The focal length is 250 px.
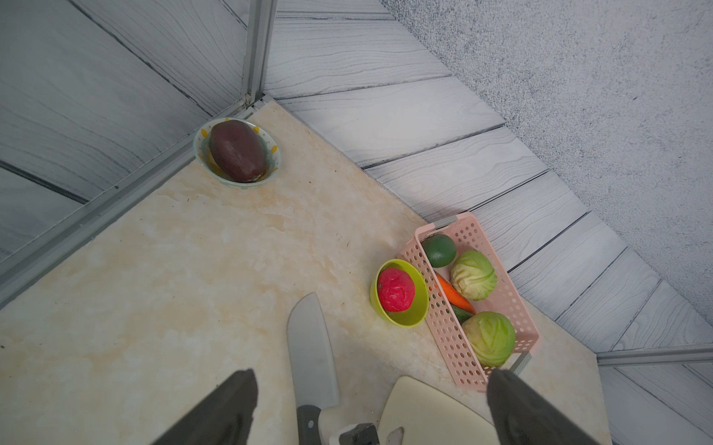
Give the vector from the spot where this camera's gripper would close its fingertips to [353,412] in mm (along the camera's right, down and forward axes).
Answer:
(-16, 190, 263)

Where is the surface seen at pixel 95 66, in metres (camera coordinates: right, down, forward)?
(-0.292, -0.171, 0.272)

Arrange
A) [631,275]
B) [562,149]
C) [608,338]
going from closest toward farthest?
[562,149], [631,275], [608,338]

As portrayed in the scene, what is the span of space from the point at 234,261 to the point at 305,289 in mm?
111

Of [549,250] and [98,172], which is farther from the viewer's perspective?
[549,250]

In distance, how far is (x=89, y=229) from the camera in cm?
31.3

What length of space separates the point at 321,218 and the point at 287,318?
176 millimetres

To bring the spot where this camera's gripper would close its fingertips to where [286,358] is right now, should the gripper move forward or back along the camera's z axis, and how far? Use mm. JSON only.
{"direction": "forward", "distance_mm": 250}

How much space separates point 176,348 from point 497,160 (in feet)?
1.903

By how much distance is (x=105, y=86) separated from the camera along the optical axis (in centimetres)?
29.1

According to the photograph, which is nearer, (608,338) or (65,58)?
(65,58)

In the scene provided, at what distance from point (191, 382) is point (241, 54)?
0.506 metres

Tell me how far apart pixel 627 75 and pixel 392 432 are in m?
0.590

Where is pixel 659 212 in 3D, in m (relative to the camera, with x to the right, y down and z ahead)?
(0.542, -0.039, 0.458)

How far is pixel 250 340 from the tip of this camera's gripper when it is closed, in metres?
0.295

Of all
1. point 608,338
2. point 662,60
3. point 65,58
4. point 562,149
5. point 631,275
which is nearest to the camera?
point 65,58

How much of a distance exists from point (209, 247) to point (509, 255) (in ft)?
2.097

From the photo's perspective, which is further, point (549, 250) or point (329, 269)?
point (549, 250)

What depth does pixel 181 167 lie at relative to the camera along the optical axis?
393 millimetres

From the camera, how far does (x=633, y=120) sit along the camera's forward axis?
0.383m

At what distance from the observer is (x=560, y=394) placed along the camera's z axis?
59.5cm

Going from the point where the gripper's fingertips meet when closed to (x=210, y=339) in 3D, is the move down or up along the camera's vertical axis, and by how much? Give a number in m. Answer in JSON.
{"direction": "down", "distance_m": 0.073}

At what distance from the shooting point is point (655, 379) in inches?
25.28

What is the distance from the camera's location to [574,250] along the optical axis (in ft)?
1.847

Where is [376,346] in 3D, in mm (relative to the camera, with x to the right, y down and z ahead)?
(20, 175, 417)

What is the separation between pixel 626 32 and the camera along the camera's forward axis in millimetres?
328

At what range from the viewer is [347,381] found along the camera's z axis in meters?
0.372
